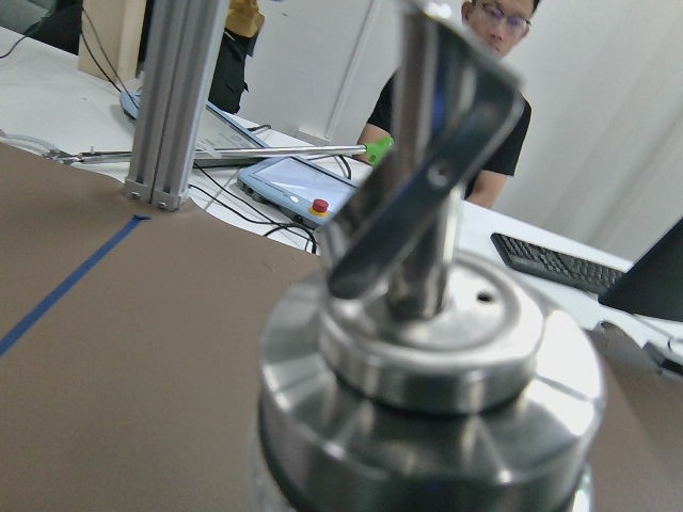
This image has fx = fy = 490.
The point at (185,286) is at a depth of nineteen inches.
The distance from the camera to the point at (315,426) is five inches.
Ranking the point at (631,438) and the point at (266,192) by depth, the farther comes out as the point at (266,192).
